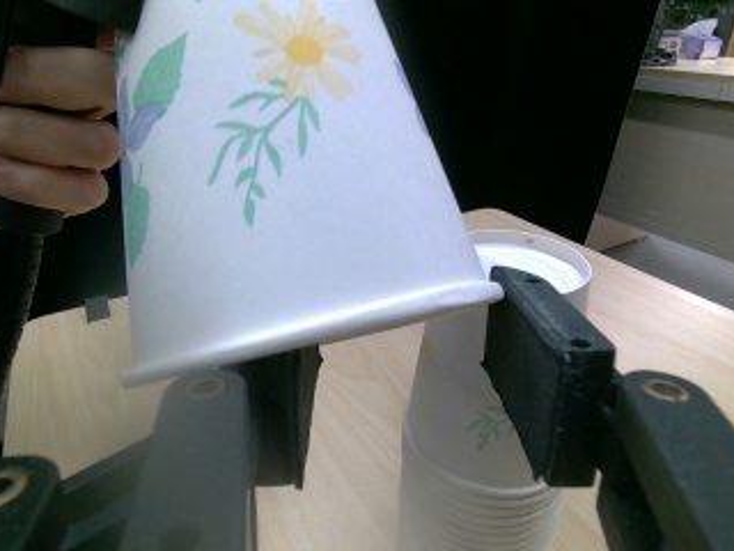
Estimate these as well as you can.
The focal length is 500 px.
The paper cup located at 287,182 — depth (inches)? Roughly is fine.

4

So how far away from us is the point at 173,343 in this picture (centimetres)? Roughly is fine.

10

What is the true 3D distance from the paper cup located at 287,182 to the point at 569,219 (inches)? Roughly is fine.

56

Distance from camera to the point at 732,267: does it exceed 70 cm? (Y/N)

Y.

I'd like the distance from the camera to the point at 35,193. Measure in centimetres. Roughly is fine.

21

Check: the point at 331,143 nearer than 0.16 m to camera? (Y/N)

Y.

